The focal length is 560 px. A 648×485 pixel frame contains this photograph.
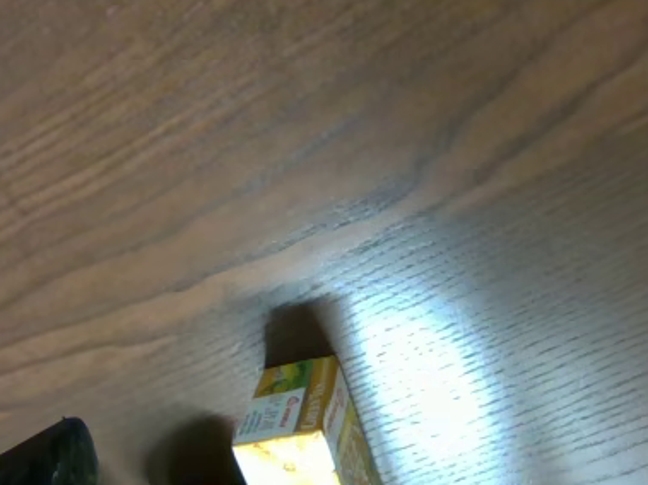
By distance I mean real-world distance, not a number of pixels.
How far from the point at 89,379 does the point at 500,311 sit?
205 mm

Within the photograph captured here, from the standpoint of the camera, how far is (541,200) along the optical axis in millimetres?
224

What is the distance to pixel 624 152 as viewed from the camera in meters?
0.21

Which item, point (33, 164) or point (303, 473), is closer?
point (303, 473)

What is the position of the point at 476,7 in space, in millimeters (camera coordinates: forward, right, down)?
(203, 57, -87)

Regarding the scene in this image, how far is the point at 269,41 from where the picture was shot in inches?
8.60

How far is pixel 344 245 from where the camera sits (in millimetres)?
242

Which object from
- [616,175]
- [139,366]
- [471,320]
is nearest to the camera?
[616,175]

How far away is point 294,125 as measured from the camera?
0.23 meters

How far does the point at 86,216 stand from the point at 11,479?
0.19m

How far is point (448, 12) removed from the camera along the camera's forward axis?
20.5 centimetres

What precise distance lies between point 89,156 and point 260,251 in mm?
83

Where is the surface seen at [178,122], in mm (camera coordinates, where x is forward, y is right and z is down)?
(234, -59, -50)

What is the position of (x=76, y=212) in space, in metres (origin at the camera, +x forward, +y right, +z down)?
(0.255, -0.110, -0.013)

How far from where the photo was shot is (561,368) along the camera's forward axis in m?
0.25

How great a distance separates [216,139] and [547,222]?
5.61 inches

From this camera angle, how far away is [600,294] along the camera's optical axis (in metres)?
0.23

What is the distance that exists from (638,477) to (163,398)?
0.24 metres

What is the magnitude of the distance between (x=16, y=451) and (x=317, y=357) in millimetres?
189

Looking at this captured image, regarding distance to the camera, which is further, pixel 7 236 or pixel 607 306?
pixel 7 236

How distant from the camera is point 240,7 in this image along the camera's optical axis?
216 millimetres

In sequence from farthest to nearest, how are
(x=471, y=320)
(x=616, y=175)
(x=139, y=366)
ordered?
(x=139, y=366) > (x=471, y=320) > (x=616, y=175)
